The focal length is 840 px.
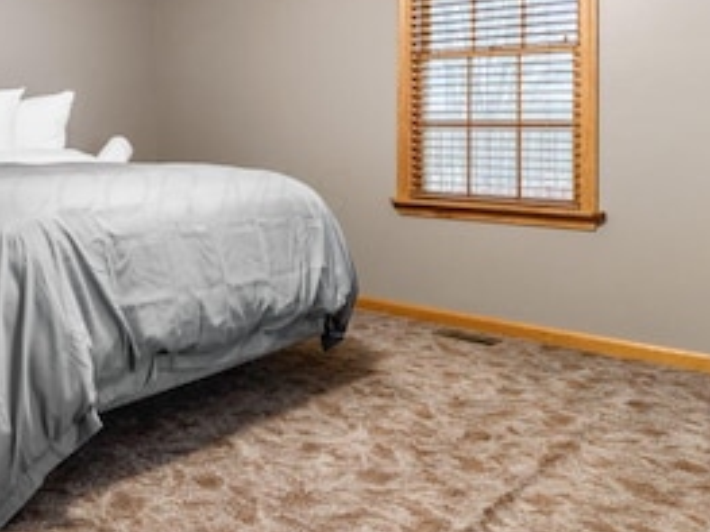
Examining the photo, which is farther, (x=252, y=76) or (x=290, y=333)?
(x=252, y=76)

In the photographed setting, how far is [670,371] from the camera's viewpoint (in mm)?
3807

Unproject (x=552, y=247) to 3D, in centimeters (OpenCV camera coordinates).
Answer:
(85, -10, 412)

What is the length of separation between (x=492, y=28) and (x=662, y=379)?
1.72 m

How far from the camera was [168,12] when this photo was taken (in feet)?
16.9

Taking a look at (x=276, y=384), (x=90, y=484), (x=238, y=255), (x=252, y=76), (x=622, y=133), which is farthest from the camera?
(x=252, y=76)

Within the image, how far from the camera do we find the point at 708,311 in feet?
12.5

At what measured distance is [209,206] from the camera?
2.67m

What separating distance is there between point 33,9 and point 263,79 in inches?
54.0

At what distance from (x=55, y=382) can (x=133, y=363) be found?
0.34 metres

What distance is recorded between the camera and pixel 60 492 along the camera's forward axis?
85.2 inches

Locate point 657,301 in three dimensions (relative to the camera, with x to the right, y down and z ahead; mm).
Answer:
(1220, 128, 3919)

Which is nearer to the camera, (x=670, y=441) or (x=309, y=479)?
(x=309, y=479)

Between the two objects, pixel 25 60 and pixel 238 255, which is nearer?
pixel 238 255

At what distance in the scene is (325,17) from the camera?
457 centimetres

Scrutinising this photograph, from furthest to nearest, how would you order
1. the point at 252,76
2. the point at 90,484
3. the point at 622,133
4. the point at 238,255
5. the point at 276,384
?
the point at 252,76 → the point at 622,133 → the point at 276,384 → the point at 238,255 → the point at 90,484

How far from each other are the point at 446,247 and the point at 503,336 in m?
0.50

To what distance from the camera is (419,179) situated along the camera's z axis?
4441mm

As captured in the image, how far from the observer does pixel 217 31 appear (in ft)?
16.3

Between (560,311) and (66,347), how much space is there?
2.65 meters

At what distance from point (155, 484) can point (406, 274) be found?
2.43 meters

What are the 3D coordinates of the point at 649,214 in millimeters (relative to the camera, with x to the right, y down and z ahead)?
(1196, -235, 3899)

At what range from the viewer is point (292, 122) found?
15.6 feet
